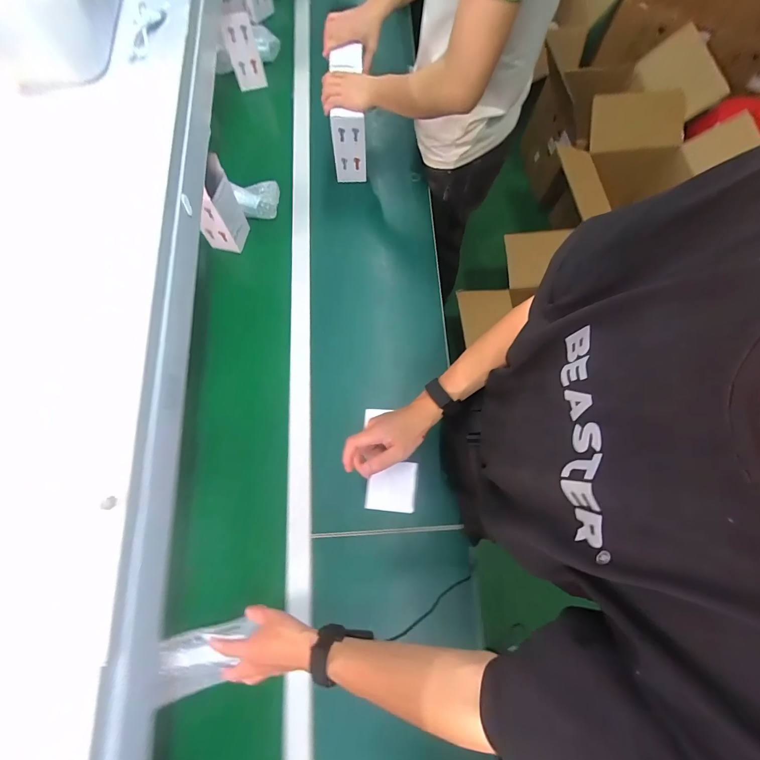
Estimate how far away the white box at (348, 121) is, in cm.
82.4
